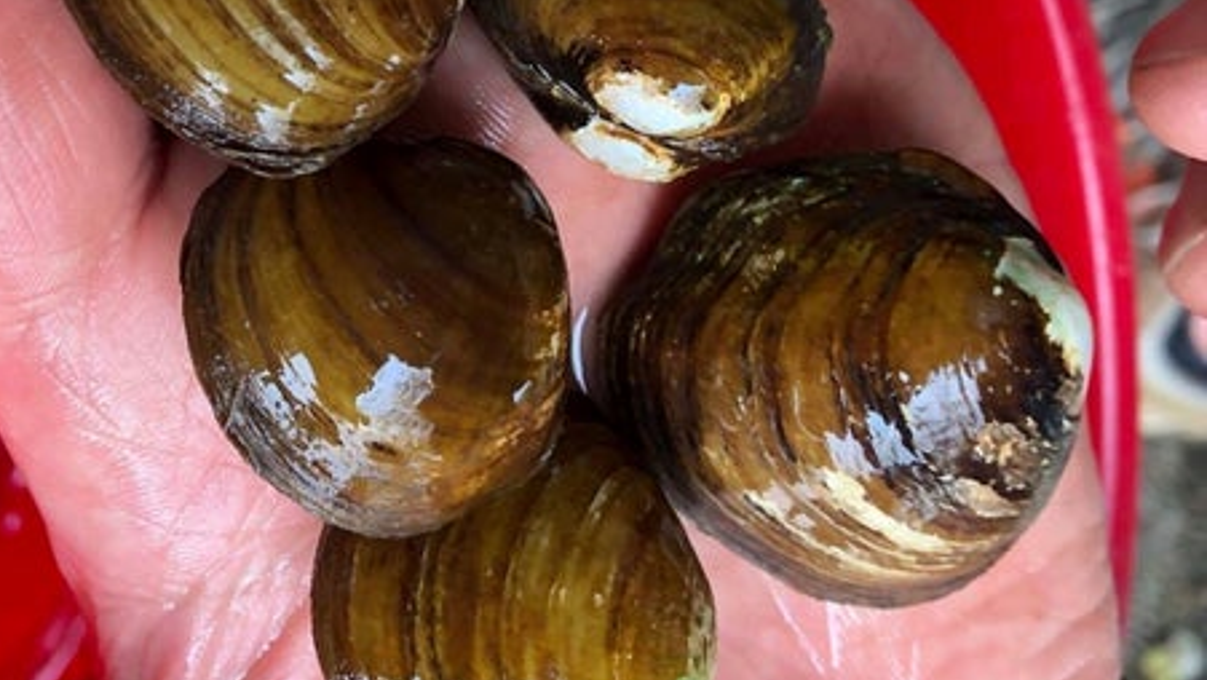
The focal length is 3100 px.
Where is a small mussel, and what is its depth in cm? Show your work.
Position in the image: (849, 373)
Endpoints: (608, 309), (1074, 427)
Size in the image = √((1074 - 608)² + (427 - 309)²) = 481 px
Actual size ≈ 3.8 cm
Distance from the camera = focal length · actual size / size in the image = 3100 · 3.8 / 481 = 24.5 cm
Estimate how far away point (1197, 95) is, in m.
0.261
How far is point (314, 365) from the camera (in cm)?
23.8
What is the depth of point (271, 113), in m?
0.240
